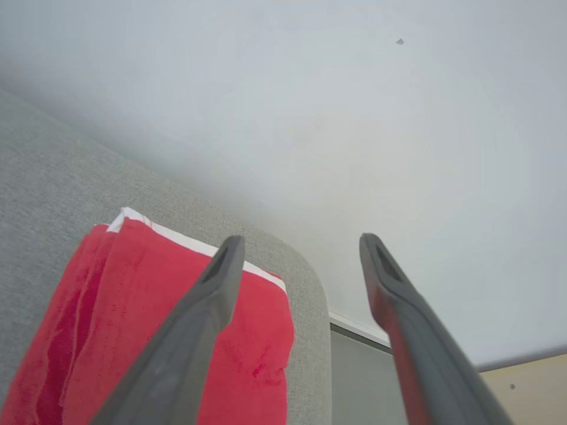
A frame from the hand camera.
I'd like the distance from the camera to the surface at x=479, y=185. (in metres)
0.367 m
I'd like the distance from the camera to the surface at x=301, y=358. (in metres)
0.256 m
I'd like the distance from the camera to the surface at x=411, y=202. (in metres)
0.398 m
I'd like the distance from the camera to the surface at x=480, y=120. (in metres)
0.317 m
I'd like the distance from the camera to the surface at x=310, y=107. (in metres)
0.334 m
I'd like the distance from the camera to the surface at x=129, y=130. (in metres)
0.377 m
